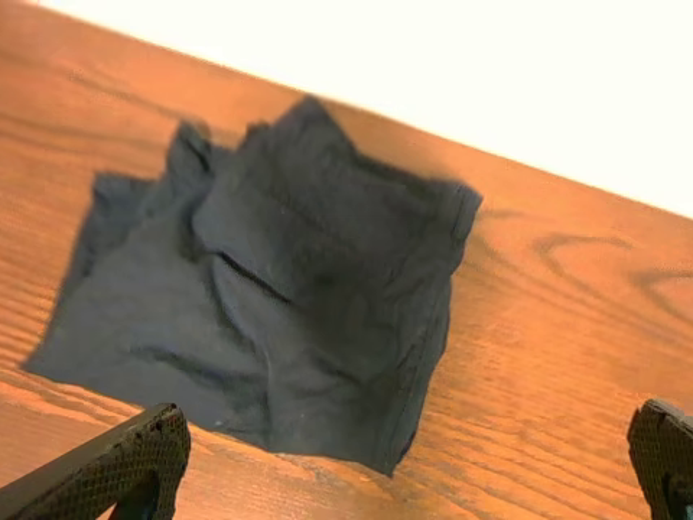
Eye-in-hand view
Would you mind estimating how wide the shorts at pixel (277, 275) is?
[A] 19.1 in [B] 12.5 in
B

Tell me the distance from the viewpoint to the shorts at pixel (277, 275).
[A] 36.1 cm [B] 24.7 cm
A

